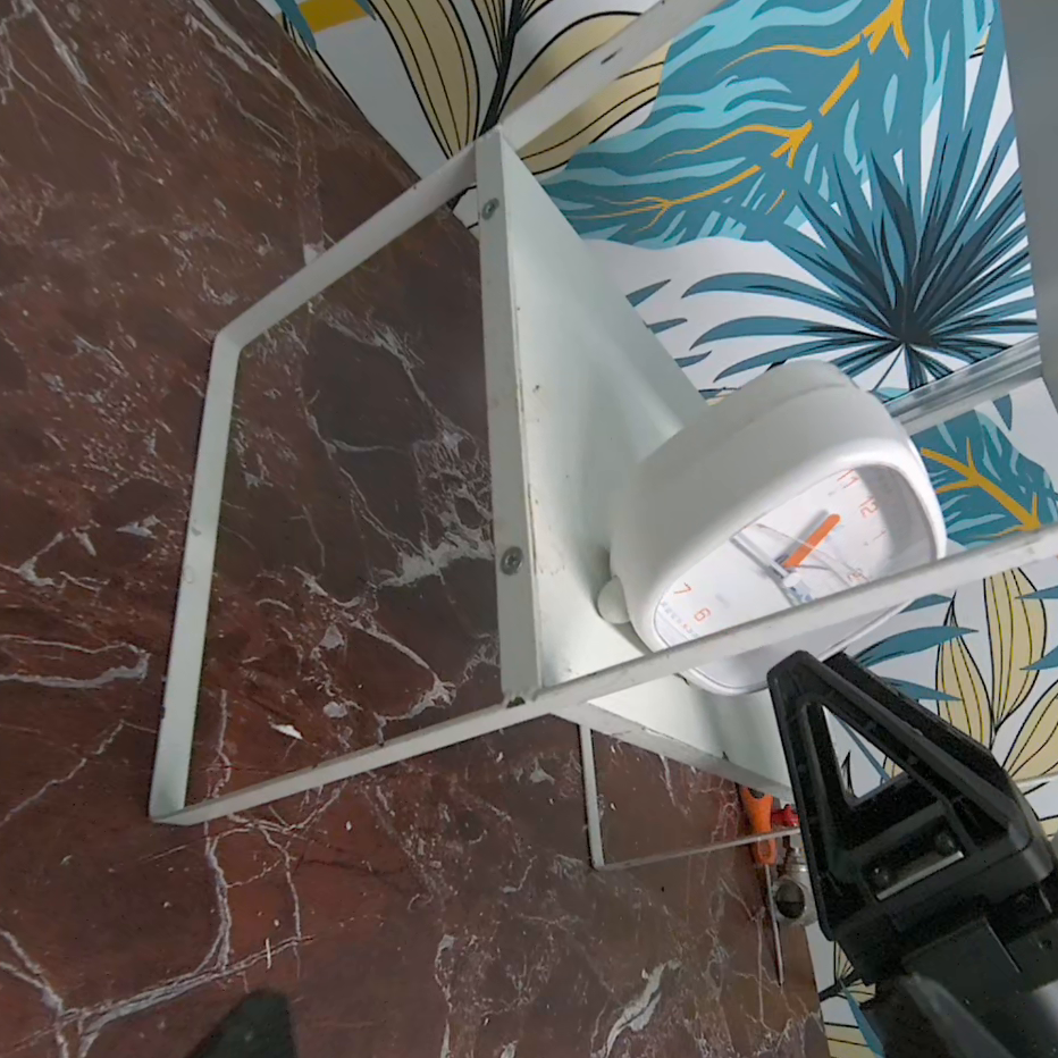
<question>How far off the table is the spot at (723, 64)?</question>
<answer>213 millimeters</answer>
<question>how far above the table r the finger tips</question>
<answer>206 millimeters</answer>
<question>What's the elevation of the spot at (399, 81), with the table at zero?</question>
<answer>19 millimeters</answer>
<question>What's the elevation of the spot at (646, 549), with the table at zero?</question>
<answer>187 millimeters</answer>
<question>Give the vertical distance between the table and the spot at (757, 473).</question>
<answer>222 millimeters</answer>
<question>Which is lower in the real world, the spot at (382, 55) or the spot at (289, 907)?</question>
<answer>the spot at (289, 907)</answer>
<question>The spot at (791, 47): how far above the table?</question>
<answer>259 millimeters</answer>
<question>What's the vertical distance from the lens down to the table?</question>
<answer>264 millimeters</answer>
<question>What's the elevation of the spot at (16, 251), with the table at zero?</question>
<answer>0 millimeters</answer>
